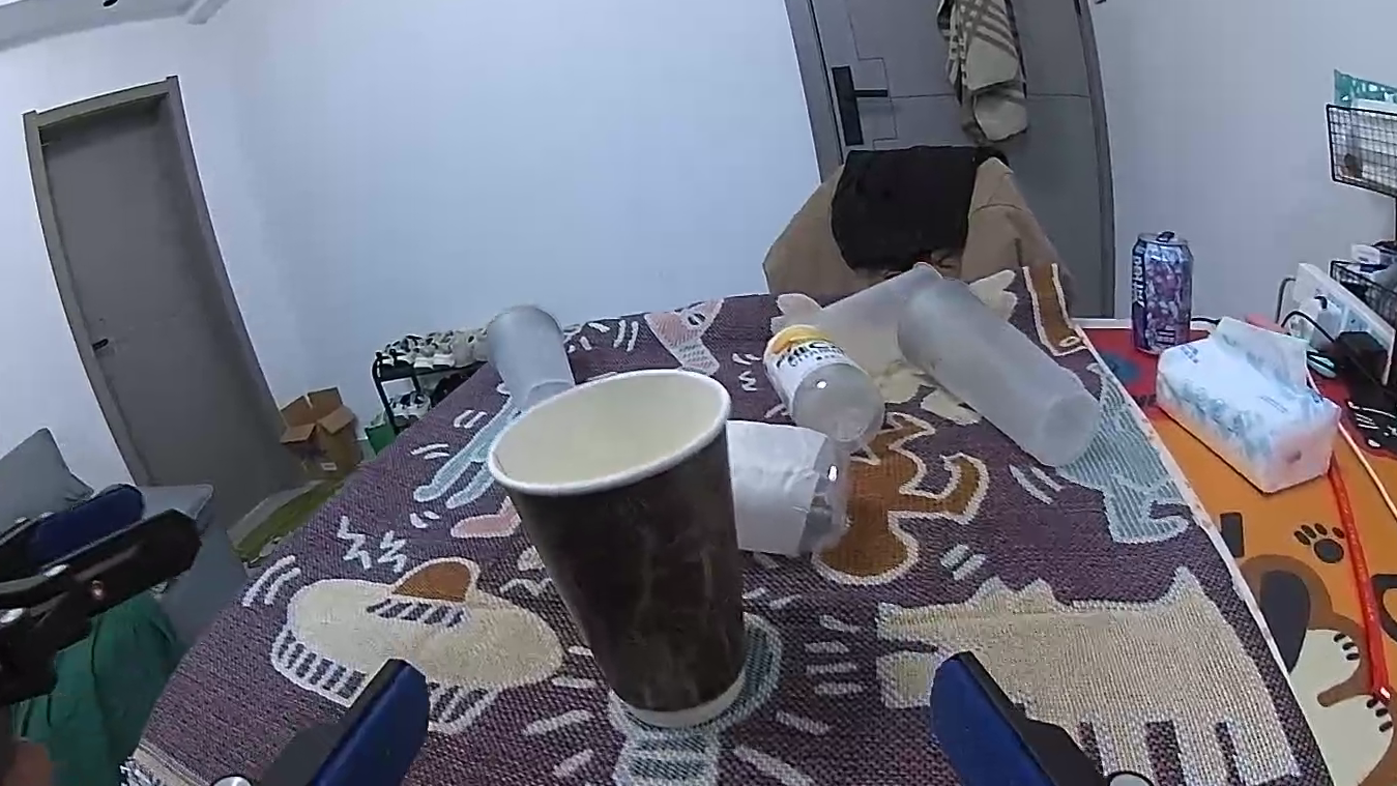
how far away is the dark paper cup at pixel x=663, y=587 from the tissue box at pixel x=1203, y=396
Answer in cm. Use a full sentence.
distance from the tissue box at pixel x=1203, y=396 to the dark paper cup at pixel x=663, y=587 is roughly 40.4 centimeters
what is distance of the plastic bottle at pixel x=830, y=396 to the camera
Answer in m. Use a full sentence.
Seen from the camera, the plastic bottle at pixel x=830, y=396 lies at a depth of 0.413 meters.
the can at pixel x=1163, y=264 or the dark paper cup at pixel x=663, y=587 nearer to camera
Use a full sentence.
Comparing the can at pixel x=1163, y=264 with the dark paper cup at pixel x=663, y=587, the nearer to the camera is the dark paper cup.
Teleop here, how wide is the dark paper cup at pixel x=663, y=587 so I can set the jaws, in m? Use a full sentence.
For the dark paper cup at pixel x=663, y=587, the width is 0.069 meters.
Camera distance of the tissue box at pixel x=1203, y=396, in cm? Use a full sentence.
Relative to the camera, the tissue box at pixel x=1203, y=396 sits at a depth of 33.2 centimeters.
